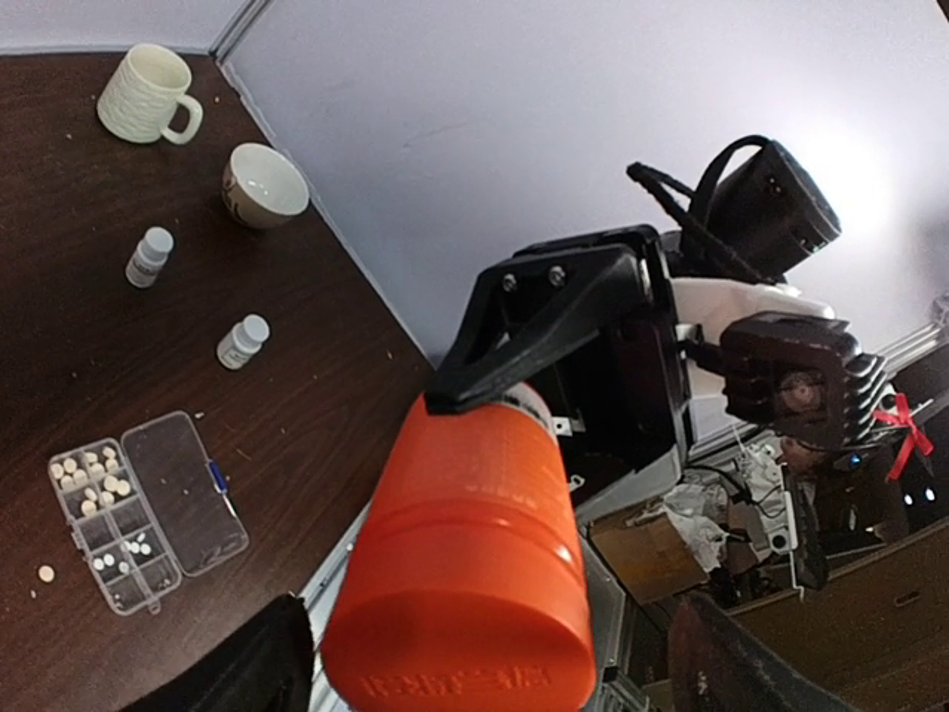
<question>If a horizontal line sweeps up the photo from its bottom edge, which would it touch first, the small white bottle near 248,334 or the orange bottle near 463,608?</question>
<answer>the orange bottle</answer>
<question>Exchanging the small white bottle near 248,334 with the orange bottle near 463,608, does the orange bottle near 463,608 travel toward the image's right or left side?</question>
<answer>left</answer>
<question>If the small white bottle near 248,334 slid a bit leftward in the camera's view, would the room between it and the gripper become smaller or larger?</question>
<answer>larger</answer>
